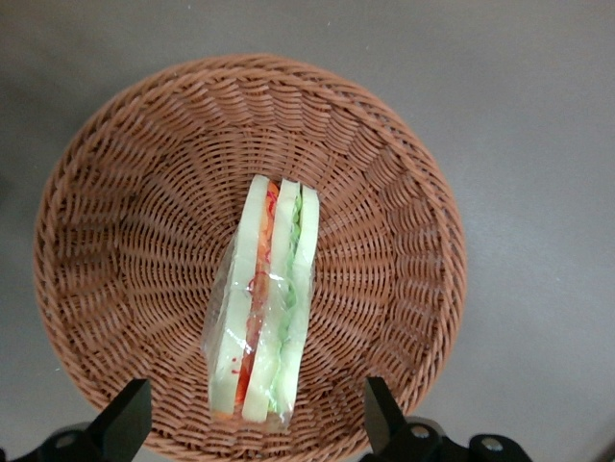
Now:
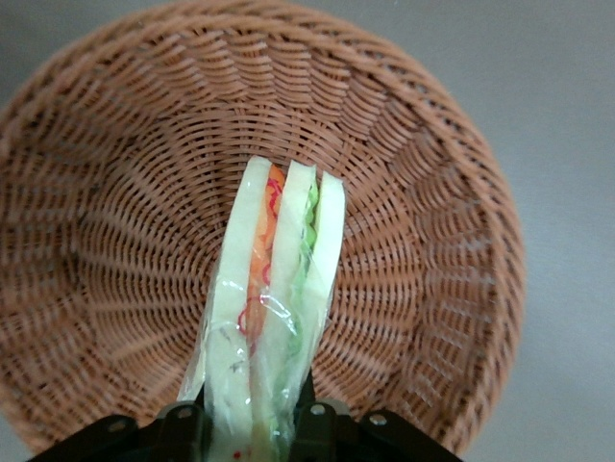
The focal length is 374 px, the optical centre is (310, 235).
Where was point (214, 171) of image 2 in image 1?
[228, 181]
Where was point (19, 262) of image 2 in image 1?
[78, 254]
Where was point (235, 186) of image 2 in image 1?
[245, 192]
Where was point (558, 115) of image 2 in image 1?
[498, 131]
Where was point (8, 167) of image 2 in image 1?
[74, 182]
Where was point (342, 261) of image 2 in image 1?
[329, 249]
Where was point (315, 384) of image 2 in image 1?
[311, 349]
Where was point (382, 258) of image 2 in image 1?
[361, 246]
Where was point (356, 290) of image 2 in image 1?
[341, 272]
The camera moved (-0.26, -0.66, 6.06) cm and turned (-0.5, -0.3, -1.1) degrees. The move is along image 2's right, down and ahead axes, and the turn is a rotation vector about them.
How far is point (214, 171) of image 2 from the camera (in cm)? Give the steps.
In image 1: (228, 181)
Lens distortion: small
Without the rotation = (228, 181) rotated by (0.5, 0.3, 1.1) degrees = (231, 176)
Parallax in x = 231 − 214 = 17 px
Pixels from centre = 231 − 310 = -79 px
Depth = (focal length × move right − pixels from centre × move ahead) ÷ parallax = (374 × (-0.26) − (-79) × 6.06) ÷ 17 = (-97.24 − (-478.74)) ÷ 17 = 381.5 ÷ 17 = 22.4 cm
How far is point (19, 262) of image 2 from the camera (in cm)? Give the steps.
In image 1: (78, 254)
Lens distortion: small
Without the rotation = (78, 254) rotated by (0.5, 0.3, 1.1) degrees = (80, 246)
Parallax in x = 80 − 19 = 61 px
Pixels from centre = 80 − 310 = -230 px
Depth = (focal length × move right − pixels from centre × move ahead) ÷ parallax = (374 × (-0.26) − (-230) × 6.06) ÷ 61 = (-97.24 − (-1393.8)) ÷ 61 = 1296.56 ÷ 61 = 21.3 cm
